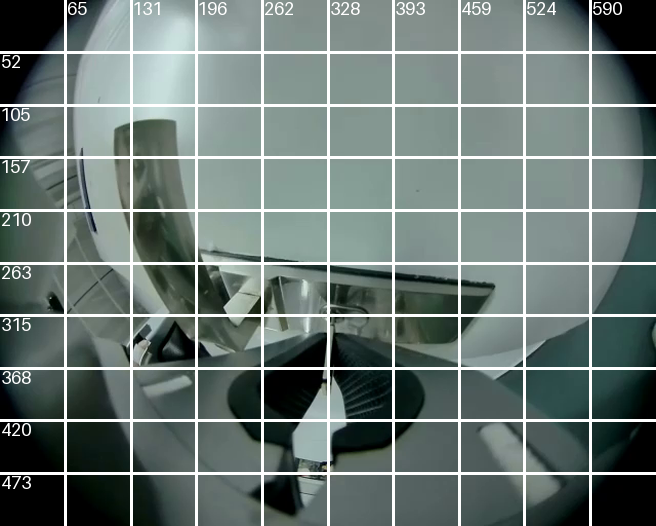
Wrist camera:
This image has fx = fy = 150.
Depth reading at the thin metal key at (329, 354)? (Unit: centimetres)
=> Maybe 9.5 centimeters.
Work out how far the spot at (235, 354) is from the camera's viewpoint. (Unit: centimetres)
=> Roughly 6.3 centimeters from the viewpoint.
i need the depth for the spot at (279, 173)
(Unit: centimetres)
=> Depth: 9.0 centimeters.
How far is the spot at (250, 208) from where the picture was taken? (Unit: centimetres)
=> I'd say 10.2 centimeters.
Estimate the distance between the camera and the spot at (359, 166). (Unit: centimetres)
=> Looks like 8.4 centimeters.
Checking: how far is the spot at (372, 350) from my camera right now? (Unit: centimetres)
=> Around 7.8 centimeters.
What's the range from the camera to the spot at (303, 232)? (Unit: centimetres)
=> Its depth is about 10.7 centimeters.
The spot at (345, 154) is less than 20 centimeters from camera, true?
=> Yep.
